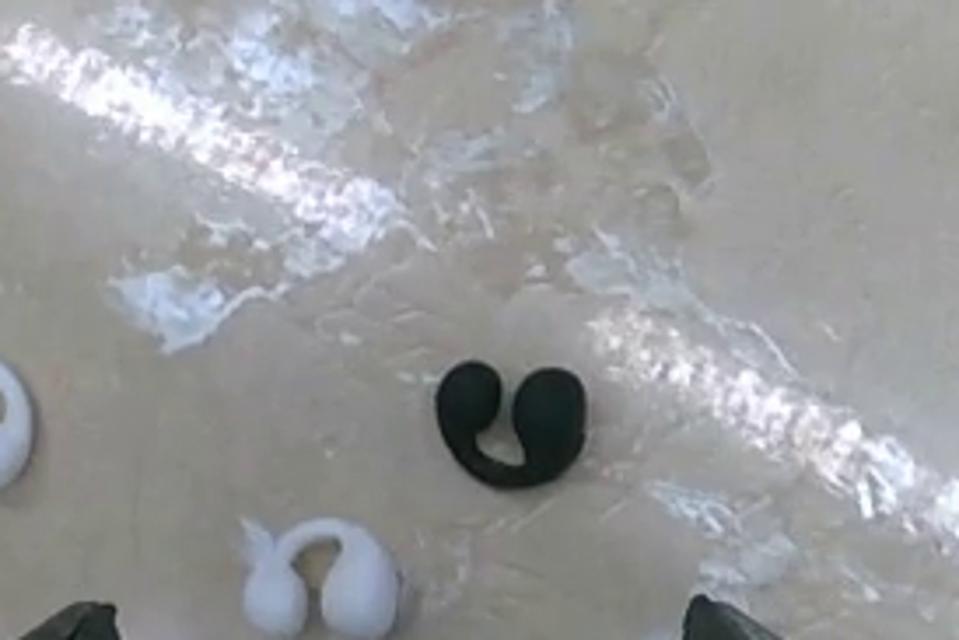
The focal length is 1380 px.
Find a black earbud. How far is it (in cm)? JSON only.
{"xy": [547, 403], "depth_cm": 23.8}
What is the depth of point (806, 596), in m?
0.241
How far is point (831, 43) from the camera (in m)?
0.247
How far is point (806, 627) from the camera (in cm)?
24.1
